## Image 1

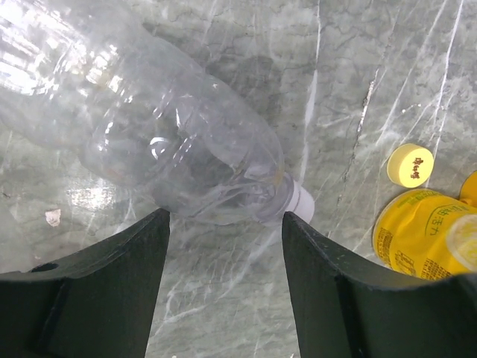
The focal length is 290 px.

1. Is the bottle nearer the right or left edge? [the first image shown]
left
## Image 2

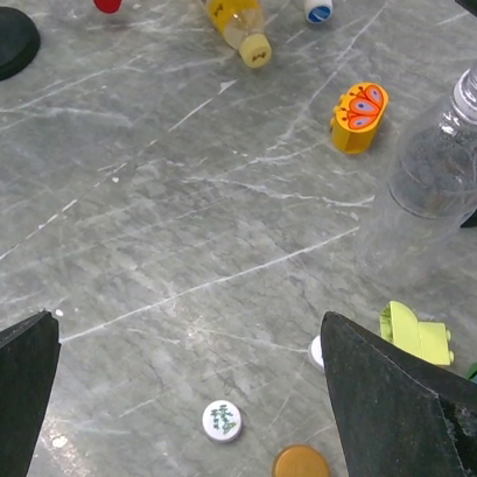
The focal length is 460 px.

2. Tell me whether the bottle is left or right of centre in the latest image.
right
